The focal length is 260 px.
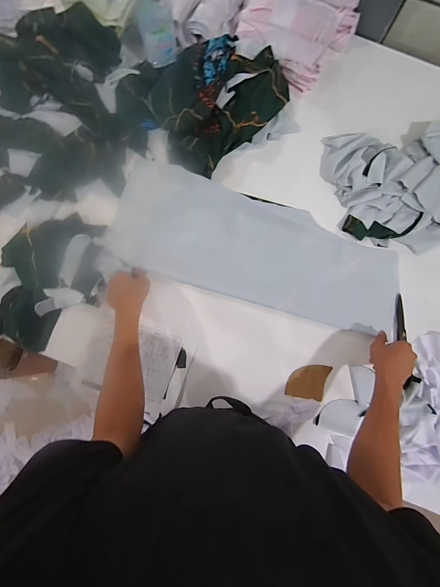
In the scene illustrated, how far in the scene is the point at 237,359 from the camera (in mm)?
632

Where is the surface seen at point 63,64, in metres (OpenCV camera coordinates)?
(-0.373, -0.546, 0.631)

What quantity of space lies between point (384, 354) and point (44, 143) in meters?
0.946

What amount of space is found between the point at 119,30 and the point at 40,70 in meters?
0.261

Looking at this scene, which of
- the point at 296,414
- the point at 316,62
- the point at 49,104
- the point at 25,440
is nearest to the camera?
the point at 296,414

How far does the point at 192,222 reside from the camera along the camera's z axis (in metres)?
0.670

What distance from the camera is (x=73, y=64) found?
2.109ft

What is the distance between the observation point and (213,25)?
0.732 meters

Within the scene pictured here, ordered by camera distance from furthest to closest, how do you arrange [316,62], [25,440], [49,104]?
[25,440]
[316,62]
[49,104]

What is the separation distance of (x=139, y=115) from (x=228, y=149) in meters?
0.246

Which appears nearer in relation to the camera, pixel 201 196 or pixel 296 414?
pixel 296 414

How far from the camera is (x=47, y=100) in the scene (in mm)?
663

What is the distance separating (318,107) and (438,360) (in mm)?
777

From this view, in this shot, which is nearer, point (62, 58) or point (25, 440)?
point (62, 58)

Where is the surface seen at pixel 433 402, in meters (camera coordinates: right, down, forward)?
(0.506, 0.257, 0.626)

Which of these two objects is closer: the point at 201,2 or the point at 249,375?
the point at 249,375

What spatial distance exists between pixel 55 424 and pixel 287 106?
1734 mm

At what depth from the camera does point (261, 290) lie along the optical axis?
26.76 inches

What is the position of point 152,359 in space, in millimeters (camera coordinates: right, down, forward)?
(-157, 154, 614)

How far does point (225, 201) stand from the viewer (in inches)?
26.36

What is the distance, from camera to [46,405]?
1398 millimetres

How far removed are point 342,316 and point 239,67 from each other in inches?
27.01

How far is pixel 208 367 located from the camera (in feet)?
2.049
